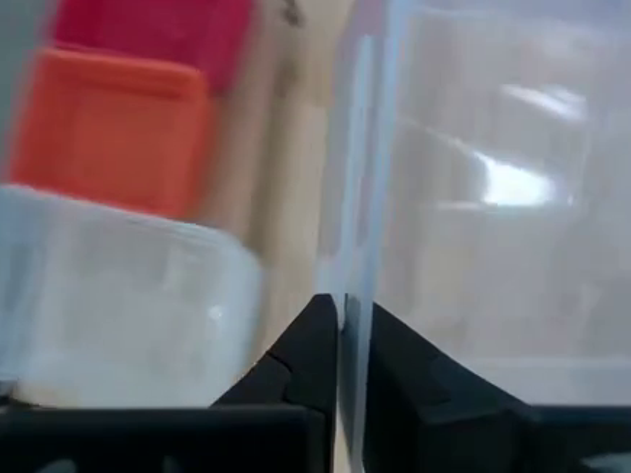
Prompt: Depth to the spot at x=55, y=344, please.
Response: ~41.5 cm.

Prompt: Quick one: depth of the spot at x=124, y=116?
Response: ~40.1 cm.

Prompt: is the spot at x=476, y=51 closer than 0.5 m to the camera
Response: Yes.

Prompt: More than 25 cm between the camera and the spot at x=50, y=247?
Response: Yes.

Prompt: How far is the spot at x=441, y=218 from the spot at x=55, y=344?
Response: ~38.0 cm.

